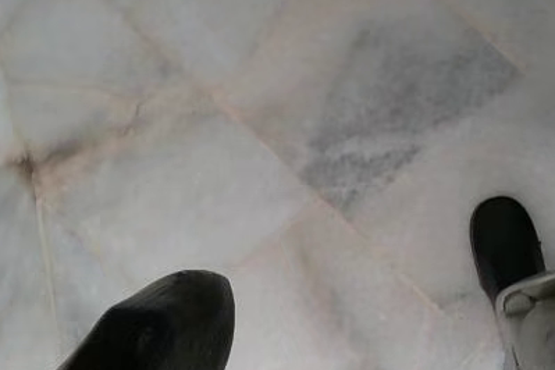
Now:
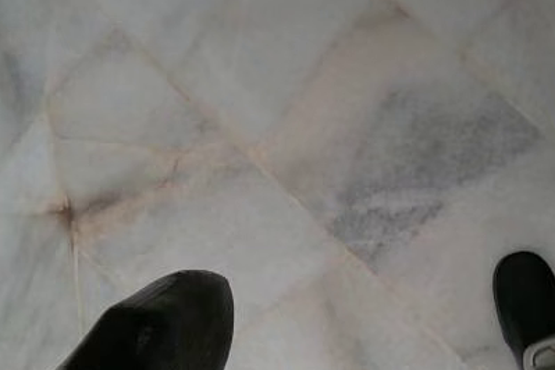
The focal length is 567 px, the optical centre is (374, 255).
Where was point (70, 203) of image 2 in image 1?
[28, 154]
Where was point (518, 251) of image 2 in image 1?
[495, 196]
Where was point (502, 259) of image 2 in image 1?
[479, 204]
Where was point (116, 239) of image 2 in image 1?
[80, 191]
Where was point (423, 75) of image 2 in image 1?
[396, 11]
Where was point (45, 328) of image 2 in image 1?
[12, 285]
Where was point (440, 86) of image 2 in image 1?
[414, 23]
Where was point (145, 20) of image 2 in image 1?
out of view
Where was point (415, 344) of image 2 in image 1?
[391, 292]
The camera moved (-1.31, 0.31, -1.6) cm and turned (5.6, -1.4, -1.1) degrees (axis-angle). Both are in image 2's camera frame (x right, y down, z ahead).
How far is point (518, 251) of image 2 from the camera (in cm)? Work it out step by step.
In image 1: (495, 196)
Lens distortion: small
Without the rotation = (495, 196) rotated by (-5.6, 1.4, 1.1) degrees = (509, 254)
Parallax in x = 509 - 518 = -9 px, too small to triangulate
Depth by eye ≈ 64.2 cm
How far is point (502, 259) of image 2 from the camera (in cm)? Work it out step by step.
In image 1: (479, 204)
Lens distortion: small
Without the rotation = (479, 204) rotated by (-5.6, 1.4, 1.1) degrees = (493, 262)
Parallax in x = 493 - 502 = -9 px, too small to triangulate
Depth by eye ≈ 64.3 cm
